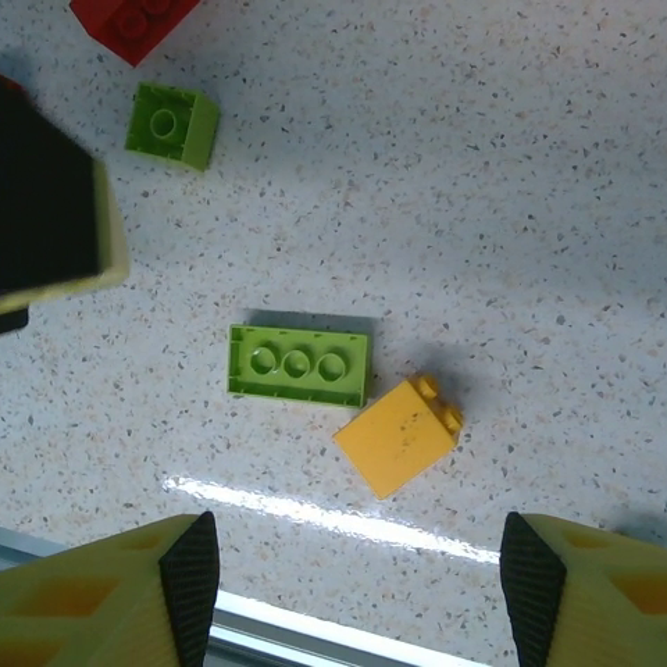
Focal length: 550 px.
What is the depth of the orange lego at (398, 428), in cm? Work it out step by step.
Actual size ≈ 3.2 cm
Edge pixels: (378, 401), (428, 467)
Size in the image = √((428 - 378)² + (467 - 401)²) = 83 px
Depth = focal length × actual size / size in the image = 550 × 3.2 / 83 = 21.2 cm
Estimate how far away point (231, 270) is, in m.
0.259
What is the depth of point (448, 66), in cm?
23.0
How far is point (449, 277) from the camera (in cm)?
23.3
